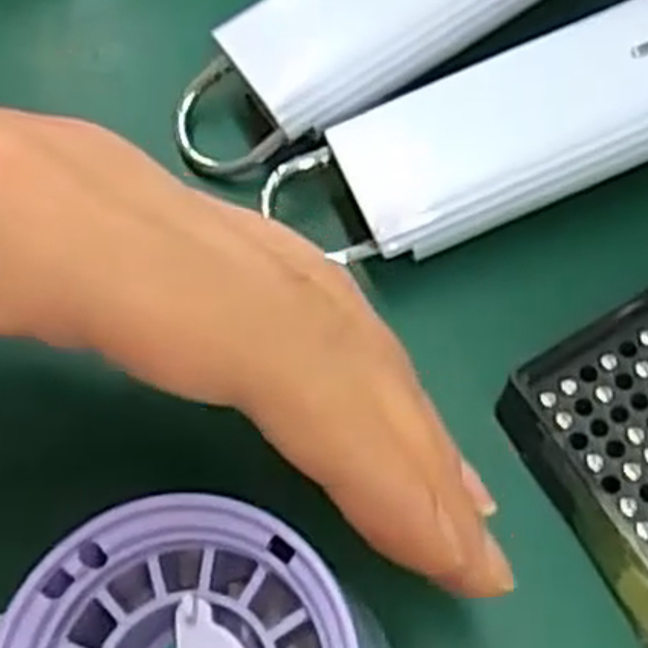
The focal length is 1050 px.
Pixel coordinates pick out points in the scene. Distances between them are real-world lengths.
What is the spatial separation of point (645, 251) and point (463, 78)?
0.066 metres

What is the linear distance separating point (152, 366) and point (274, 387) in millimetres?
19

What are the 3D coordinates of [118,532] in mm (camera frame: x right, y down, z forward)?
(-36, 36, 188)

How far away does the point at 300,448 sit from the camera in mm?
163

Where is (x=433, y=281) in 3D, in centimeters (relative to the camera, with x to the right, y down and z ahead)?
(2.8, -1.1, 26.8)

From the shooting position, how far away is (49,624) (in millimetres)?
188

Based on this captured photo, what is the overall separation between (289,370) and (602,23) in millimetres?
155

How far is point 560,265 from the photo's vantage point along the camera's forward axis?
0.270m

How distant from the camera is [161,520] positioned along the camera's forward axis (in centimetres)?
18.8

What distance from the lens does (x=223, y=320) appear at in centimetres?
15.7

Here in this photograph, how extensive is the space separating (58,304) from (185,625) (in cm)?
6.7

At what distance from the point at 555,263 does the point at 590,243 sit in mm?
11

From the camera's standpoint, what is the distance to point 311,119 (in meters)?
0.270

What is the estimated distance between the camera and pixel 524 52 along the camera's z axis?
26.5cm

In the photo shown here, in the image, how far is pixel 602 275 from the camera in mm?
271

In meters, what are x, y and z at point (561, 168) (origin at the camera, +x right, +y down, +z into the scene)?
(0.058, -0.038, 0.253)

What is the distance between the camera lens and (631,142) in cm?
25.4
